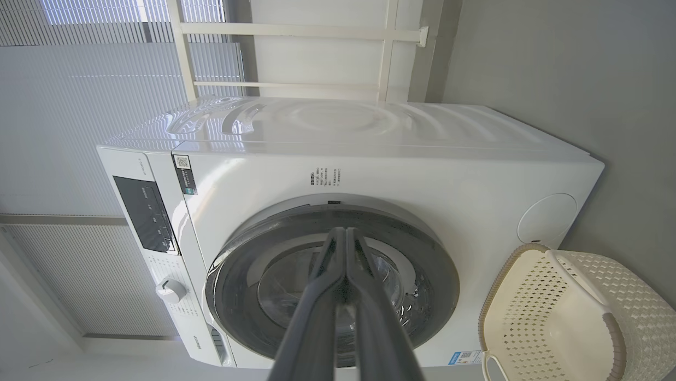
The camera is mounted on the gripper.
(1) How long would a straight line from pixel (207, 62) to pixel (201, 89) be? (Unit: m)
Solution: The distance is about 0.101 m.
(2) Who's closer to the camera, pixel (618, 9) or pixel (65, 224)?
Solution: Pixel (618, 9) is closer to the camera.
(3) farther from camera: pixel (552, 193) than pixel (201, 89)?
Solution: no
(4) How long would a straight line from pixel (619, 149) to pixel (65, 224) be? (Unit: m)
Solution: Around 1.948 m, point to point.
(5) Check whether the distance from the camera to pixel (207, 62) is below 2 m.
Solution: yes
